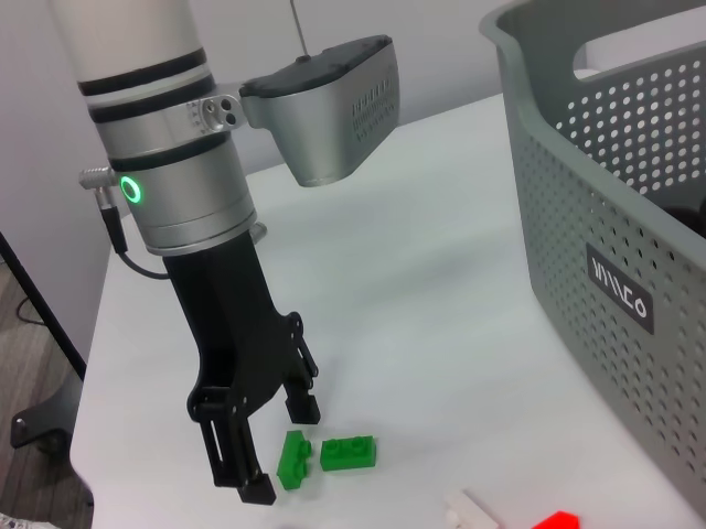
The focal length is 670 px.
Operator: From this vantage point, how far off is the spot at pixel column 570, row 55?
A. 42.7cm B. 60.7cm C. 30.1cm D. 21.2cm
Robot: A.
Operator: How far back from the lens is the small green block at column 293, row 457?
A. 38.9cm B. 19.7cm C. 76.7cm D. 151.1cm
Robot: A.
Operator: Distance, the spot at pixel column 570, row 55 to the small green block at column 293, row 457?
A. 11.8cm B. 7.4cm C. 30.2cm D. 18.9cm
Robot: C.
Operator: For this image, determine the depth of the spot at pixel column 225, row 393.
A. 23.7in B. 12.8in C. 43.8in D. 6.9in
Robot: B.
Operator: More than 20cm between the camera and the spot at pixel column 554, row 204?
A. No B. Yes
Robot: B.
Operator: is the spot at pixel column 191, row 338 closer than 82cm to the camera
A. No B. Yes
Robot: B.
